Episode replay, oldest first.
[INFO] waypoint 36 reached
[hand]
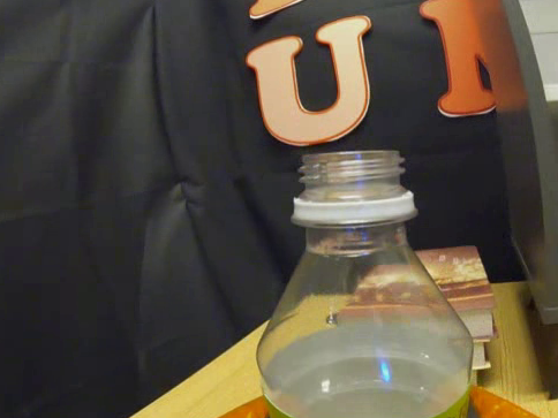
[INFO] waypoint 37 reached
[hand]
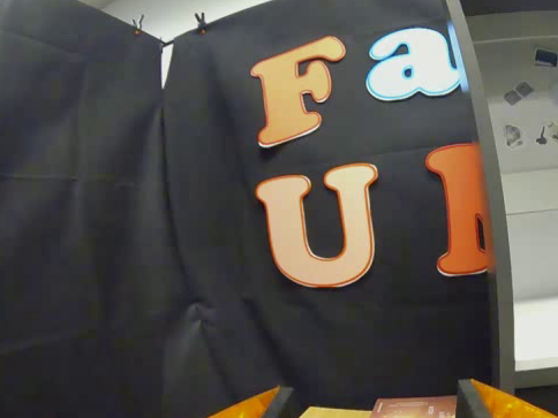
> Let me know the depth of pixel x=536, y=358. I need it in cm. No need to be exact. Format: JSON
{"estimate_cm": 26}
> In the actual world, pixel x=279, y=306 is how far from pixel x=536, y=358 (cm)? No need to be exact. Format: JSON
{"estimate_cm": 71}
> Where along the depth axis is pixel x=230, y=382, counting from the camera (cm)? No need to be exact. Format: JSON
{"estimate_cm": 95}
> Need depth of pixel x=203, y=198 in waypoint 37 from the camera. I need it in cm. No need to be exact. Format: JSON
{"estimate_cm": 101}
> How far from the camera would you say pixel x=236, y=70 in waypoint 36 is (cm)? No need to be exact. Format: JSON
{"estimate_cm": 89}
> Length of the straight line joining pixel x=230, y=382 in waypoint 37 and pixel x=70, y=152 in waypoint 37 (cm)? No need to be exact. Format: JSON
{"estimate_cm": 81}
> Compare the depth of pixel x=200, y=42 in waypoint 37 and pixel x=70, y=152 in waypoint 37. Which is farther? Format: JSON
{"estimate": "pixel x=200, y=42 in waypoint 37"}
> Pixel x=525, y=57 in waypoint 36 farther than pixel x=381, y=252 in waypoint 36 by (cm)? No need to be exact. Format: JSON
{"estimate_cm": 13}
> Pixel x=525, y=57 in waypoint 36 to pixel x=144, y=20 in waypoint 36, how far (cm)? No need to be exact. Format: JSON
{"estimate_cm": 104}
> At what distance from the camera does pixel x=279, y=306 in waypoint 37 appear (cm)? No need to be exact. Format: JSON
{"estimate_cm": 92}
